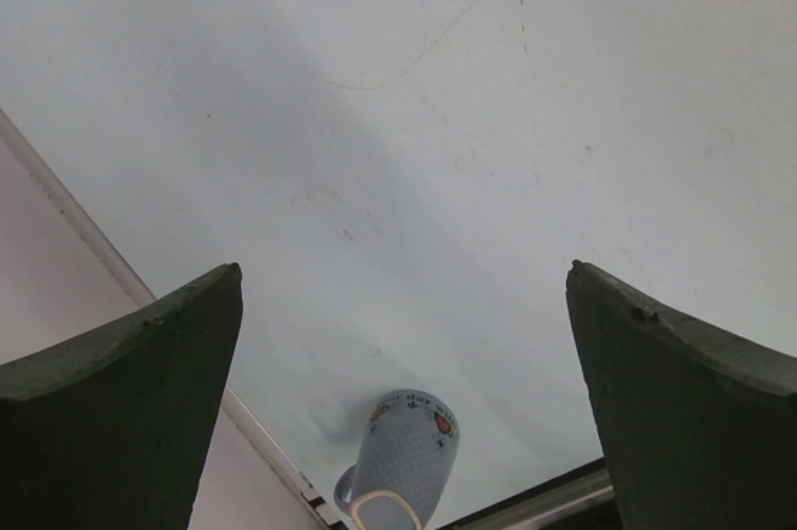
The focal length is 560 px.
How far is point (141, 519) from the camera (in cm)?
9.3
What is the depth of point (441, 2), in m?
0.334
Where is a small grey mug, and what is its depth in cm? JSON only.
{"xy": [392, 489], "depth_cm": 34.2}
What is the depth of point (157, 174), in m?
0.412
